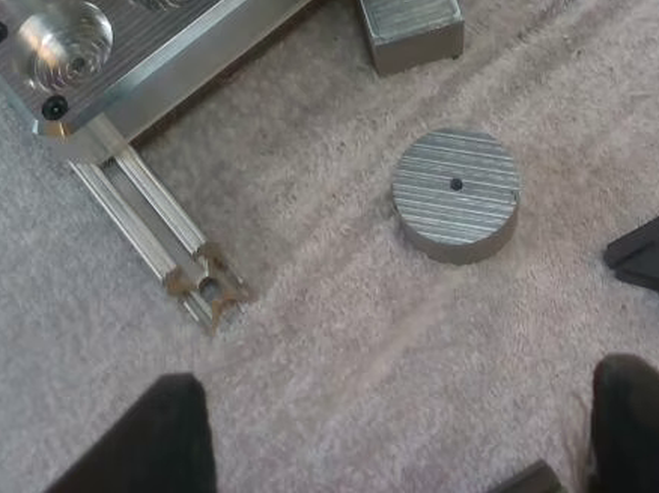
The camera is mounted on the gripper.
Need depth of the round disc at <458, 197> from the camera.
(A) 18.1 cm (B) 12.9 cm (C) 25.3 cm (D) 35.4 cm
(D)
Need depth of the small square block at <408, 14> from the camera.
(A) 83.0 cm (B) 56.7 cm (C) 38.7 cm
(C)
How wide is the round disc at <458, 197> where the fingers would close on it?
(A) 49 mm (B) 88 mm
(A)
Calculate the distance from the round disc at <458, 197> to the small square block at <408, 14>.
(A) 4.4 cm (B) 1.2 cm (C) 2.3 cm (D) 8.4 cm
(D)
